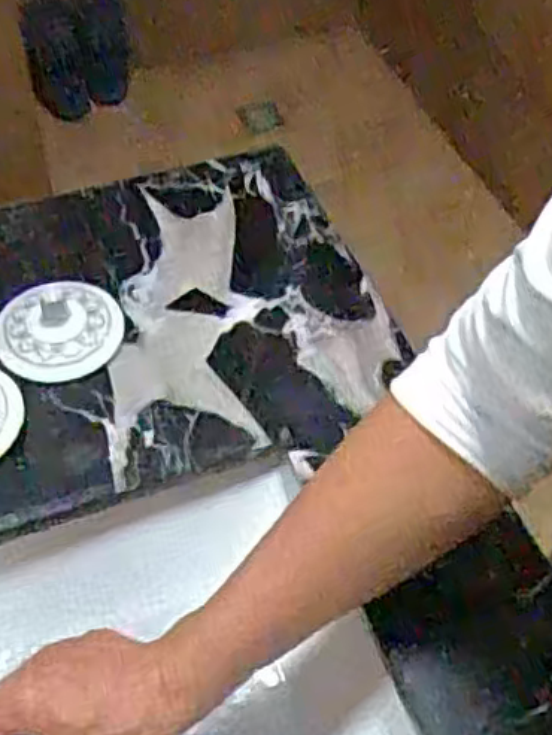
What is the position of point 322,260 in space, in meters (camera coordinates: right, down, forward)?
(0.034, -0.080, 0.666)

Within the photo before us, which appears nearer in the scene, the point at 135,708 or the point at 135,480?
the point at 135,708

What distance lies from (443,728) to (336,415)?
0.187 meters

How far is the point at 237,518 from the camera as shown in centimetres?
61.0

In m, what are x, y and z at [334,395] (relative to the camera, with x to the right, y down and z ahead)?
(0.038, 0.017, 0.595)

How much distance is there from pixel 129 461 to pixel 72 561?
7.5 centimetres

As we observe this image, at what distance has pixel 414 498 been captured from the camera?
0.422 metres

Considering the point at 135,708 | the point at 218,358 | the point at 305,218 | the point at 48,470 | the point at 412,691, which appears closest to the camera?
the point at 135,708

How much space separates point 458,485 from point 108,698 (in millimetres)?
200

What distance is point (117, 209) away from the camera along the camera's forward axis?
678mm

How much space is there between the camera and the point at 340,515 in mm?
440

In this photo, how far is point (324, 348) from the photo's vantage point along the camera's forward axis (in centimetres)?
62.0

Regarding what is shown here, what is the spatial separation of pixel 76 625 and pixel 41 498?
10.3 centimetres

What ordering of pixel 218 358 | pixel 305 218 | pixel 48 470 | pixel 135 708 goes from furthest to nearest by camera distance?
pixel 305 218
pixel 218 358
pixel 48 470
pixel 135 708

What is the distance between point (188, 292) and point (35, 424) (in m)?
0.145

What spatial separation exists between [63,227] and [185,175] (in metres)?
0.110

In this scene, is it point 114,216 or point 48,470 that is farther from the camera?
point 114,216

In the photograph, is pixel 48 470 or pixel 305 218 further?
pixel 305 218

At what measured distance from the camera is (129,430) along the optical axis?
1.871 ft

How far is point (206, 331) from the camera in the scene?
622 millimetres

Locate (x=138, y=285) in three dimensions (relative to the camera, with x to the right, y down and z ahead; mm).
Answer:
(-99, -59, 642)

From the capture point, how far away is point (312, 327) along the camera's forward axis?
629mm

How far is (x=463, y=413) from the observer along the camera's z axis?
0.401 meters
